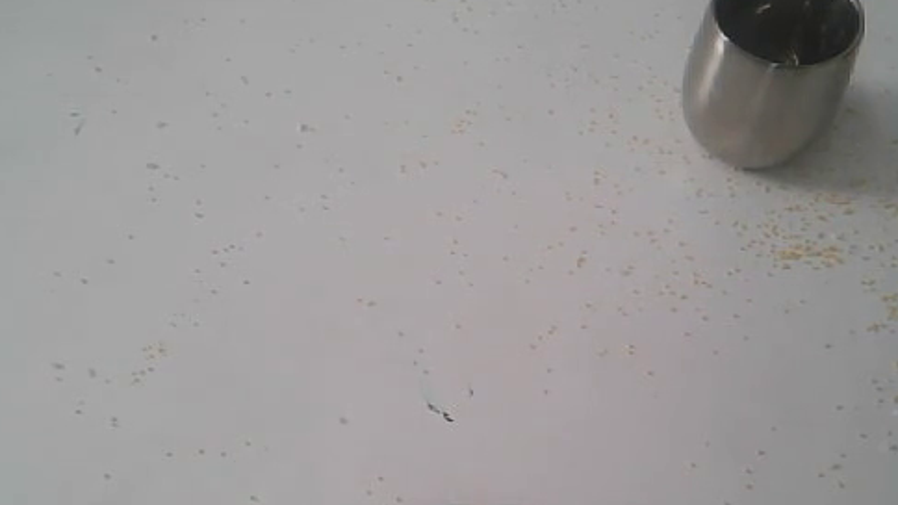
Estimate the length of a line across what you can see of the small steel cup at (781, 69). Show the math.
True size ≈ 7.0 cm
Edges: (696, 35), (843, 94)
Size in the image = √((843 − 696)² + (94 − 35)²) = 158 px
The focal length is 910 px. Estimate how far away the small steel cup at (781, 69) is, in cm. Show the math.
Depth = focal length × true size ÷ size in the image = 910 × 7.0 ÷ 158 = 40.3 cm
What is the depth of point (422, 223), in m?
0.45
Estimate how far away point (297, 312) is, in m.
0.43
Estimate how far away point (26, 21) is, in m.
0.53
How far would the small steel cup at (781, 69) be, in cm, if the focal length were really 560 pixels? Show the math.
Depth = focal length × true size ÷ size in the image = 560 × 7.0 ÷ 158 = 24.8 cm
